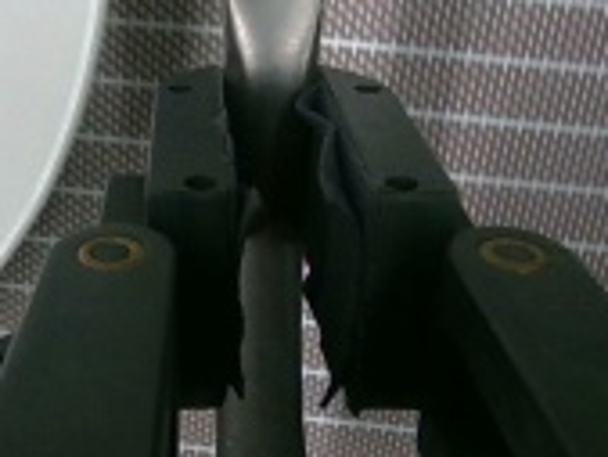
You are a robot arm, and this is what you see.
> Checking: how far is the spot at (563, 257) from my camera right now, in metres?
about 0.079 metres
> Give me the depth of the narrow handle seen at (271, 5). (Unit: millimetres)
about 94 millimetres
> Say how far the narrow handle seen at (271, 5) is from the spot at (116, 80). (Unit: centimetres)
about 8.0 centimetres
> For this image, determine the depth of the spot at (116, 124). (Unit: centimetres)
about 16.9 centimetres
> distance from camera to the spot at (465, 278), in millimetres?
about 75 millimetres
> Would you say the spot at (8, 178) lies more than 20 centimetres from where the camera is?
no
